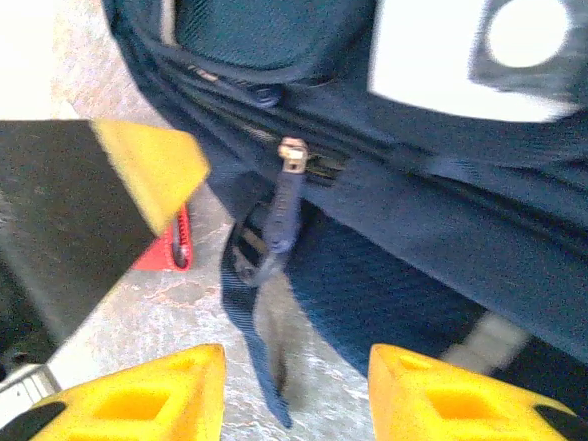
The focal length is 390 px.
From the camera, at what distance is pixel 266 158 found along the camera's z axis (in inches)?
6.58

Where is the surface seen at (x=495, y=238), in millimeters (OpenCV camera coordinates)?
(54, 5, 105)

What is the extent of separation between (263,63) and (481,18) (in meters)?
0.074

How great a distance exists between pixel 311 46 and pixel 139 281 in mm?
256

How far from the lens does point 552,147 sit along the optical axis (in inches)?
3.42

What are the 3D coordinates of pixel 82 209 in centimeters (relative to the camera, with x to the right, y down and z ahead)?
(-5.4, -0.3, 10.0)

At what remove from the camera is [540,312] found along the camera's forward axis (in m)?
0.097

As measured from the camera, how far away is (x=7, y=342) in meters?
0.099

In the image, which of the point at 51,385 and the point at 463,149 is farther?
the point at 51,385

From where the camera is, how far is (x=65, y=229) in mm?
98

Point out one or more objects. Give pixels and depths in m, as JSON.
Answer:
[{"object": "dark strap", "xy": [248, 309], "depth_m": 0.185}]

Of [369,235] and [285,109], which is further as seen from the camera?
[285,109]

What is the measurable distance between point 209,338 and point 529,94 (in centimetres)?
22.0

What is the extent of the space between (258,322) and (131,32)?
17.4 cm

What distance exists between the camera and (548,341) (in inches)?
3.81

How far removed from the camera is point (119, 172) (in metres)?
0.105

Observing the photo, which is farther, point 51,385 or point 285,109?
point 51,385

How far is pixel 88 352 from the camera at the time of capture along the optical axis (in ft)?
1.311
